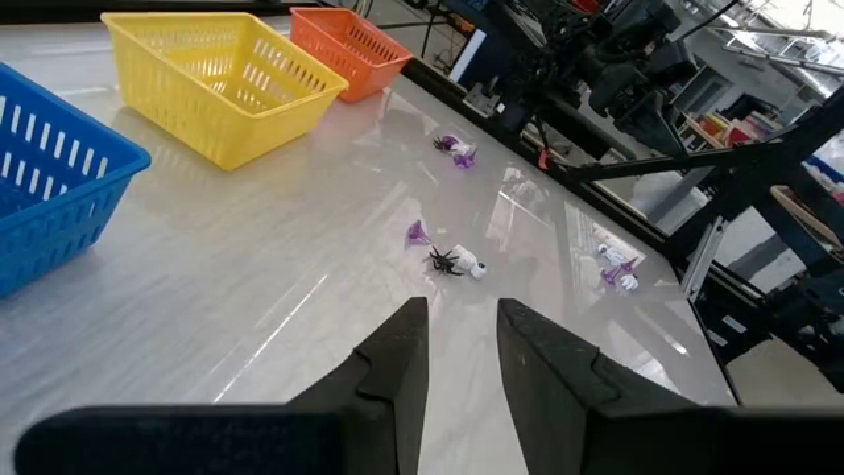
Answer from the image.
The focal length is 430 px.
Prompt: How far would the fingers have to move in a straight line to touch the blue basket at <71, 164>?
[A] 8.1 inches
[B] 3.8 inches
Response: [A]

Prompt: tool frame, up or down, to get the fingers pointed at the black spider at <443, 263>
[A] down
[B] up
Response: [A]

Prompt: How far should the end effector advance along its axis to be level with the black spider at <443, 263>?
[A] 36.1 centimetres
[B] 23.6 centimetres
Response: [B]

